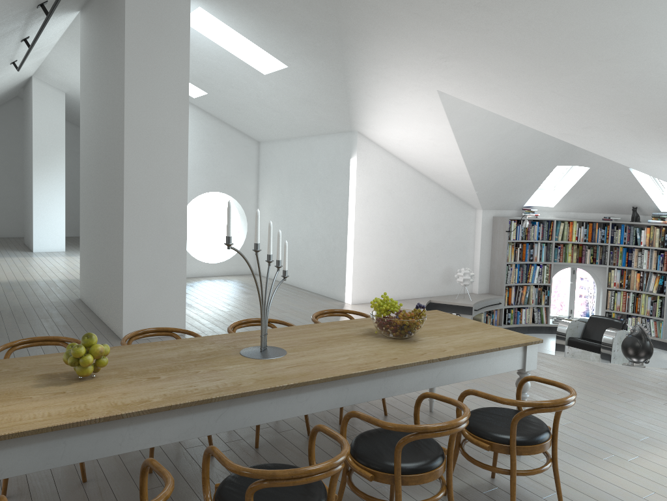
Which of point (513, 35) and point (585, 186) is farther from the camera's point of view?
point (585, 186)

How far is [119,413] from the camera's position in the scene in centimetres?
234

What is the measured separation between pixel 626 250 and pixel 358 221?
189 inches

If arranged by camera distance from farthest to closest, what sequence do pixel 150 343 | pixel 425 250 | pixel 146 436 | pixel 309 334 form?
pixel 425 250, pixel 309 334, pixel 150 343, pixel 146 436

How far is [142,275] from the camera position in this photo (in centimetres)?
640

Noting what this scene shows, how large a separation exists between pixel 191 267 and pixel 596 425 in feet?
26.2

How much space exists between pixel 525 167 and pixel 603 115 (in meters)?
3.39

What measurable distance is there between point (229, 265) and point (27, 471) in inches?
359

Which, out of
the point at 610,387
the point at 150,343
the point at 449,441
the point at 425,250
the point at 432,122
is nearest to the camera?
the point at 449,441

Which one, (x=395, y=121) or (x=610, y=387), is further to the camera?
(x=395, y=121)

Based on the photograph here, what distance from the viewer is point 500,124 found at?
7460mm

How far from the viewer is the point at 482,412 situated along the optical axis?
330 cm

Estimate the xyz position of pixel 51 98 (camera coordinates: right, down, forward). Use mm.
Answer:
(-6722, -3208, 13745)

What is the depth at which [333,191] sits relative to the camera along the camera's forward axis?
9171mm

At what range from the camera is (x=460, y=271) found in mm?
9587

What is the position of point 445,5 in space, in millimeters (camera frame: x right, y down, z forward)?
(935, -1902, 4833)

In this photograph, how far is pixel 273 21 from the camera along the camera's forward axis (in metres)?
6.29

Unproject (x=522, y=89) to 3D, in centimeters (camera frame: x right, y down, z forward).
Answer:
(185, -140, 565)

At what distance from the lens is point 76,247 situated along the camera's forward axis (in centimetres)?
1509

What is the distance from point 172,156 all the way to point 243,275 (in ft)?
16.8

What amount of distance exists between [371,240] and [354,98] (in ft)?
7.75

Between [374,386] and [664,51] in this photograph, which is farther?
[664,51]

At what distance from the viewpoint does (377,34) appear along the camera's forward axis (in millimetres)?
5713
